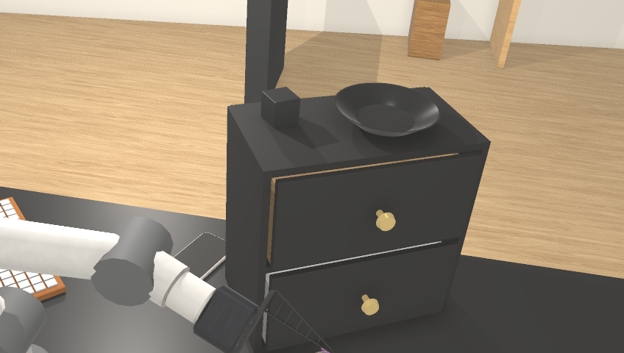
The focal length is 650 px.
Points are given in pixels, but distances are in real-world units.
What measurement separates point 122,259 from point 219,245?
0.39m

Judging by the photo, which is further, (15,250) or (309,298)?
(309,298)

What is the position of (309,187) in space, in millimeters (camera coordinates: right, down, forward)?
(-3, 14, 855)

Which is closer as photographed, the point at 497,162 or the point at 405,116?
the point at 405,116

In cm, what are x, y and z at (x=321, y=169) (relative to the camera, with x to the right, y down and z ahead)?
(1.2, -0.9, 86.2)

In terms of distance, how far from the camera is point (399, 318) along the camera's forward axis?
3.539ft

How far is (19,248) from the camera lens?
811 millimetres

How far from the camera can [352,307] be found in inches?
40.16

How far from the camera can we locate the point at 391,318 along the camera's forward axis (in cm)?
107.1

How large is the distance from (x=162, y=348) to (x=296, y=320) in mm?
215

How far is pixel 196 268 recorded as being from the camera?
115.7cm

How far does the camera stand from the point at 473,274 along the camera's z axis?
3.999 feet

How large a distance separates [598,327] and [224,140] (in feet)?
6.35

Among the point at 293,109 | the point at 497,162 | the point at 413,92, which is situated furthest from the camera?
the point at 497,162

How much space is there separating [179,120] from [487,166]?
1374 millimetres

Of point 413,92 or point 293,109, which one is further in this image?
point 413,92

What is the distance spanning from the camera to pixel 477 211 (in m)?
2.51

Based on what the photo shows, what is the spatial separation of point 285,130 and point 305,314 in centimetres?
28.5

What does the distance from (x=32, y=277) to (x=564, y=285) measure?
0.95 m

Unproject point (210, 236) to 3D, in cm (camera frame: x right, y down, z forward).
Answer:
(-19.3, 11.4, 123.6)

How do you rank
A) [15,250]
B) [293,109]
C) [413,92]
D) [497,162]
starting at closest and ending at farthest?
1. [15,250]
2. [293,109]
3. [413,92]
4. [497,162]

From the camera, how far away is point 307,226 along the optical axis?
2.931 feet

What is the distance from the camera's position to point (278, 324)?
0.98 metres
